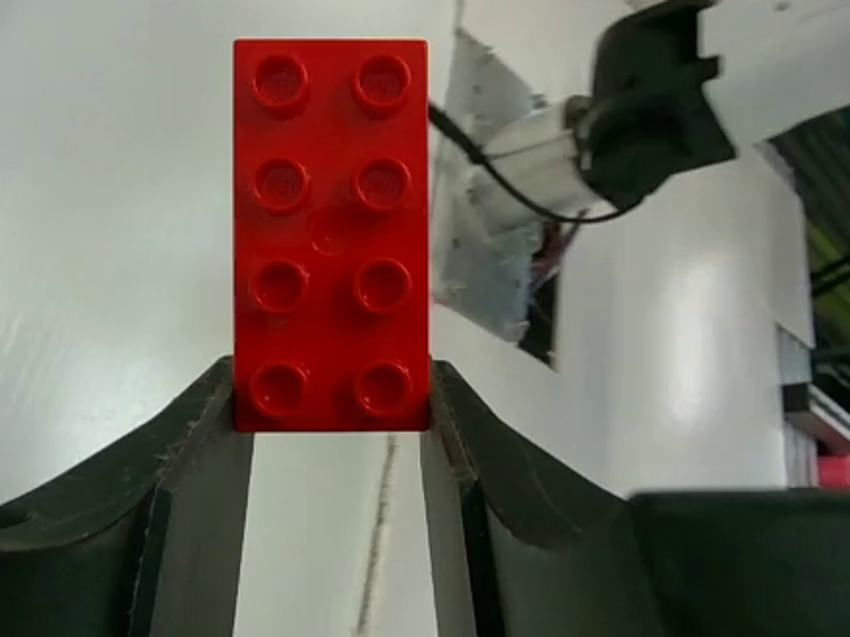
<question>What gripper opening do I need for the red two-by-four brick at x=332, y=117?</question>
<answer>3.2 centimetres</answer>
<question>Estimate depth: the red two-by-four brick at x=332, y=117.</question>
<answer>12.7 centimetres</answer>
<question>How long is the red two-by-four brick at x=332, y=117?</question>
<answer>6.5 centimetres</answer>
